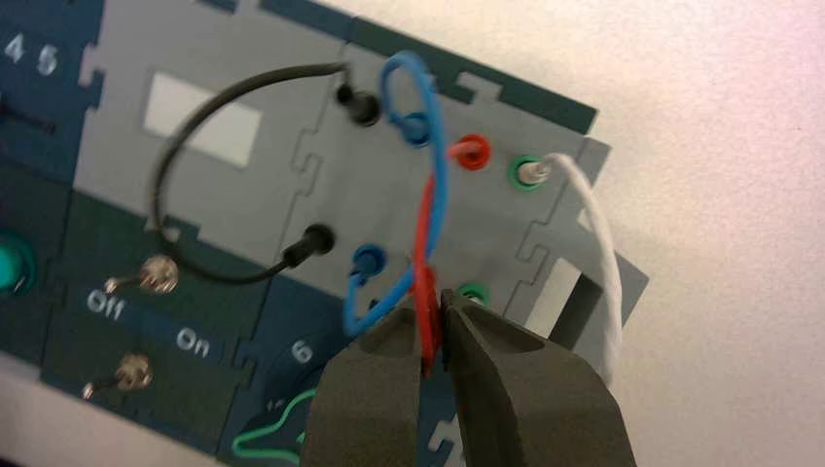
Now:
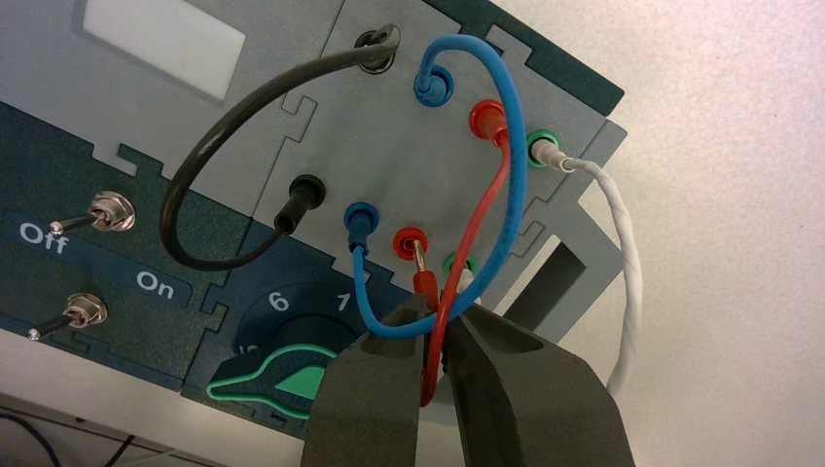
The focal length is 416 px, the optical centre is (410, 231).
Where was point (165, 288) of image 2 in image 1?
[201, 346]
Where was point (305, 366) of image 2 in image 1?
hidden
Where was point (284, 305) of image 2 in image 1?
[306, 356]
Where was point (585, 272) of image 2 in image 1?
[604, 296]
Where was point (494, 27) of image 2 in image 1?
[463, 73]
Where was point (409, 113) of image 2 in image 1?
[400, 157]
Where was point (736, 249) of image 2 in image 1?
[806, 277]
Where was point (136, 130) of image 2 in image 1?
[178, 202]
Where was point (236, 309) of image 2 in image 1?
[264, 364]
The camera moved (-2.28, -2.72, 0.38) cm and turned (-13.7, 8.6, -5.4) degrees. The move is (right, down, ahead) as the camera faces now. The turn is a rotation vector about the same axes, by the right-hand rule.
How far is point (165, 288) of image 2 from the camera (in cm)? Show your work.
Match in image 1: (201, 346)
Lens distortion: small
With the camera's turn undone = (201, 346) rotated by (13.7, -8.6, 5.4) degrees = (118, 225)
Parallax in y = 225 - 288 = -63 px
Pixels from centre = 225 - 231 = -6 px
Depth = (focal length · move down - pixels from centre · move ahead) / parallax = (416 · (-2.72) - (-6) · 0.38) / (-63) = (-1131.52 - (-2.28)) / (-63) = -1129.24 / (-63) = 17.9 cm
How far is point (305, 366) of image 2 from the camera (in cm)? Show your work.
Match in image 1: hidden, so can't triangulate
Depth ≈ 17.3 cm
